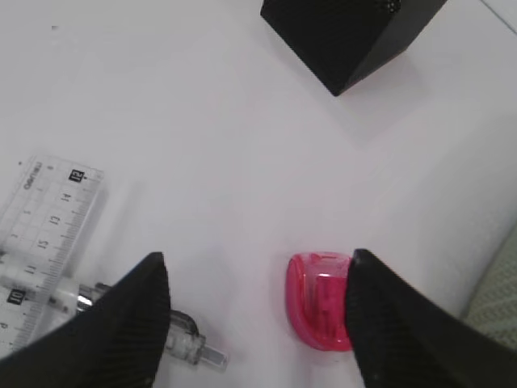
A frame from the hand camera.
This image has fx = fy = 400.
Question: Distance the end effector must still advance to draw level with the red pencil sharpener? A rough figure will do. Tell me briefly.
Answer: Around 4 centimeters forward.

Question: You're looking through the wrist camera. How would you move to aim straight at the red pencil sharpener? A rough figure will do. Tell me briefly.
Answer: The offset is 3 centimeters right and 4 centimeters down.

